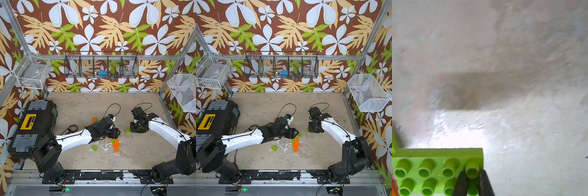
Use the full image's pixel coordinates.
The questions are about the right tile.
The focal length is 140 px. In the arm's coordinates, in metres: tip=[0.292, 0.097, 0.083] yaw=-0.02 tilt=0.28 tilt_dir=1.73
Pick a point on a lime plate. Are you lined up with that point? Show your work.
Lime plate: at (429, 168)
Going straight down, the gripper lands at: (475, 132)
Offset right in the picture: about -0.028 m
Offset up in the picture: about 0.008 m (measured parallel to the ground, though from here the point appears below the landing spot)
Picture right, in the arm's axes = (cos(yaw), sin(yaw)) = (cos(-0.02), sin(-0.02)) = (1.000, -0.020)
Picture up, in the arm's axes = (-sin(yaw), cos(yaw)) = (0.020, 1.000)
Move = offset right * picture right + offset up * picture up = -0.028 * (1.000, -0.020) + 0.008 * (0.020, 1.000) = (-0.028, 0.009) m
Target = tip + move = (0.292, 0.097) + (-0.028, 0.009) = (0.264, 0.106) m
Length of the move = sqrt((-0.028)^2 + 0.009^2) = 0.029 m
Lined up (within 0.02 m)? 0.029 >= 0.02, so no
